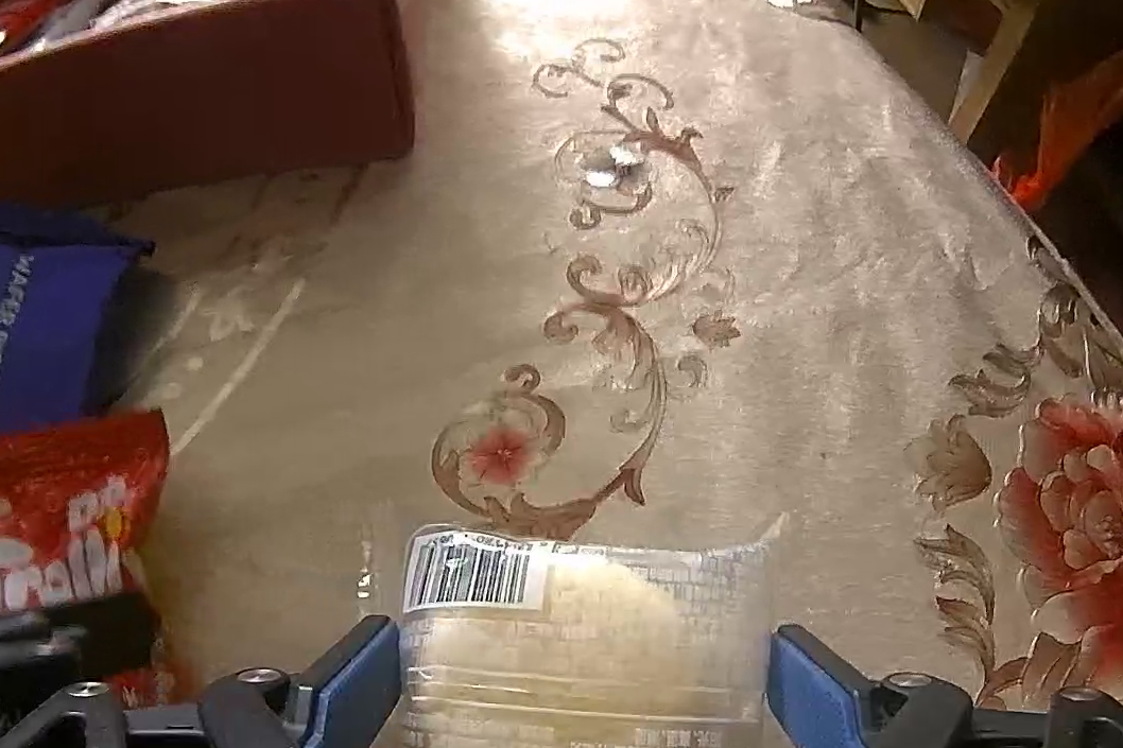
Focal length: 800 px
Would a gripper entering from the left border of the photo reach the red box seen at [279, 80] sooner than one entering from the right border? yes
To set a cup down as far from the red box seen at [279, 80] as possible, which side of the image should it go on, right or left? right
